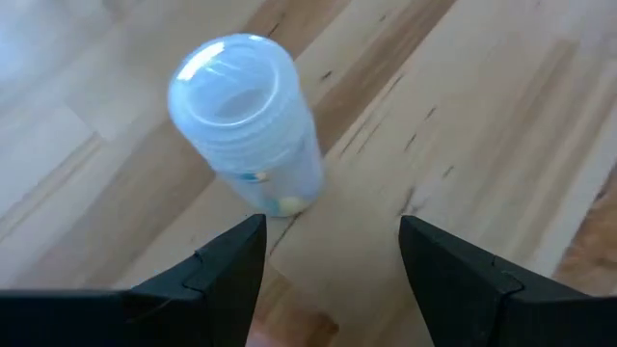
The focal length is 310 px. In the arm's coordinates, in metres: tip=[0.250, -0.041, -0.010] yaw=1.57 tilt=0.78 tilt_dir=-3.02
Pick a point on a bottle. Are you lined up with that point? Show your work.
Bottle: at (241, 114)
Going straight down, the gripper lands at: (340, 233)
Gap right in the image ≈ -0.019 m
Gap up in the image ≈ 0.012 m
Image right, in the arm's axes = (cos(yaw), sin(yaw)) = (cos(1.57), sin(1.57)) = (0.001, 1.000)
Image up, in the arm's axes = (-sin(yaw), cos(yaw)) = (-1.000, 0.001)
Move = gap right × image right + gap up × image up = -0.019 × (0.001, 1.000) + 0.012 × (-1.000, 0.001) = (-0.012, -0.019) m
Goal = tip + move = (0.250, -0.041) + (-0.012, -0.019) = (0.238, -0.060) m
Length of the move = √((-0.012)² + (-0.019)²) = 0.022 m
Lined up (within 0.02 m)? 0.022 ≥ 0.02, so no
